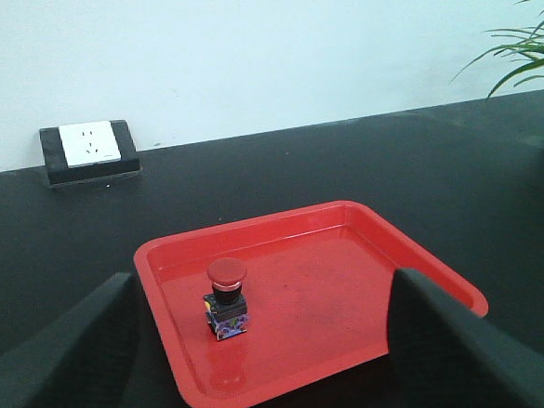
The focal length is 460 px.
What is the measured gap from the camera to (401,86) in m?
1.160

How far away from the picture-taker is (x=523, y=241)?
0.661 metres

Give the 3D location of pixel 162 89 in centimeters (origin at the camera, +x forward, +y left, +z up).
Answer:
(87.3, 20.9, 21.9)

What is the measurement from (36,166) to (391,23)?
2.660 feet

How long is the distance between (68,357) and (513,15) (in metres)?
1.438

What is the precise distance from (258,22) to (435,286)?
88.1 cm

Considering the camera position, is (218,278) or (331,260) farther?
(331,260)

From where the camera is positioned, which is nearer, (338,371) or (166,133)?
(338,371)

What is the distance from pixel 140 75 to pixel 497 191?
2.179ft

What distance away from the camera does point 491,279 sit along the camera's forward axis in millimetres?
581

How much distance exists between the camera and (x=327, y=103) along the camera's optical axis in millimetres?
1074

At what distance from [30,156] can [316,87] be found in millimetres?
603

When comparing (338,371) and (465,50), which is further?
(465,50)

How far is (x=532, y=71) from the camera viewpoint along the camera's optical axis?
4.442ft

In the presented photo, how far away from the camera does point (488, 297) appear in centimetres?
54.9

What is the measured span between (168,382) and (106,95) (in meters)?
0.580

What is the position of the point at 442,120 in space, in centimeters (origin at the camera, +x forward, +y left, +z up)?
(113.6, -41.9, 20.7)

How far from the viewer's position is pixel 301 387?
0.423 metres

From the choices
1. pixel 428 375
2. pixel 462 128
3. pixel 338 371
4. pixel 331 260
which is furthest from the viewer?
pixel 462 128

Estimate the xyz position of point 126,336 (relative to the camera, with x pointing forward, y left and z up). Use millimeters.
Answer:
(109, 34, -31)

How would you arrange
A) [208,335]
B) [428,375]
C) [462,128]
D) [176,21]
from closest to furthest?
[428,375] → [208,335] → [176,21] → [462,128]

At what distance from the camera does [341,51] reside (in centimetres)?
102.4

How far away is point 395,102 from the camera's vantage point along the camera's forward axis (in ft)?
3.853
